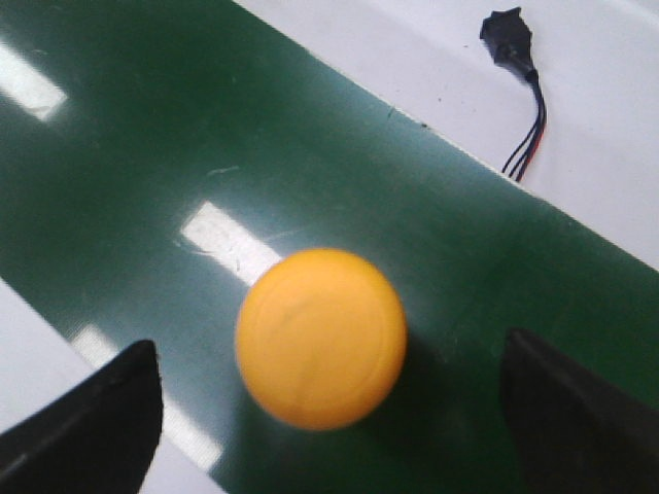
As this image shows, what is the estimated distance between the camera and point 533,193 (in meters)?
0.186

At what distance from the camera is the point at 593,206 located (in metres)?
0.257

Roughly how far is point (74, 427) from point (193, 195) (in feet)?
0.430

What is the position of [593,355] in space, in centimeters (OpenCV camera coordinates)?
(8.9, 4.0, 17.1)

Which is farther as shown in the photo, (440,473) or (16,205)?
(16,205)

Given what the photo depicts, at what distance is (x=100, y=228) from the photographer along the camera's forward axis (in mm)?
202

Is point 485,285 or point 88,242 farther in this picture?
point 88,242

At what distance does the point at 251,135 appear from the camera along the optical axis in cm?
20.5

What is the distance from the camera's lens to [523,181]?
263mm

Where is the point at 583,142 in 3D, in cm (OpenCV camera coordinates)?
(13.4, -4.8, 26.6)

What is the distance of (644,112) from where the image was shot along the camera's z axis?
0.878 feet

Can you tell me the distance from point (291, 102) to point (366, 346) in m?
0.120

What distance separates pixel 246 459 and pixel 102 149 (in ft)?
0.444

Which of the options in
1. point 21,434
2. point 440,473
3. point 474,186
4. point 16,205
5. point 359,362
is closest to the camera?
point 21,434

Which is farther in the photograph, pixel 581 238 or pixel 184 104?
pixel 184 104

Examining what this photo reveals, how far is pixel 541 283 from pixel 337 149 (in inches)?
3.51

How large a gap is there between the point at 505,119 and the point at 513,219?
10.8 cm

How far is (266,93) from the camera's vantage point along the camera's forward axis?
20.9 centimetres

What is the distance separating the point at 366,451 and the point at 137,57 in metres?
0.186

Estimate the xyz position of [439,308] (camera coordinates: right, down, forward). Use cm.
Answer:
(4.0, 2.6, 18.0)

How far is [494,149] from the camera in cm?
26.9

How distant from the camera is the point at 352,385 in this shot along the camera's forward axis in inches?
4.67

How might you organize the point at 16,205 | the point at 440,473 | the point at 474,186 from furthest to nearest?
the point at 16,205
the point at 474,186
the point at 440,473
